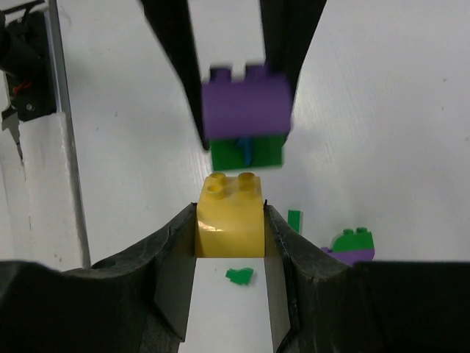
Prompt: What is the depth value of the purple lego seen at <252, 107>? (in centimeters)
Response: 10.3 cm from the camera.

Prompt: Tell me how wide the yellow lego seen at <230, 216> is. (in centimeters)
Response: The yellow lego seen at <230, 216>: about 3.0 cm.

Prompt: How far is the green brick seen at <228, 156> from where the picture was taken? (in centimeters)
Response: It's roughly 12.5 cm from the lens.

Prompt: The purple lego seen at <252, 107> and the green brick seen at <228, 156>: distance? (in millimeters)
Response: About 29 mm.

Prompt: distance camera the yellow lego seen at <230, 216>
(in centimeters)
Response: Its depth is about 13.1 cm.

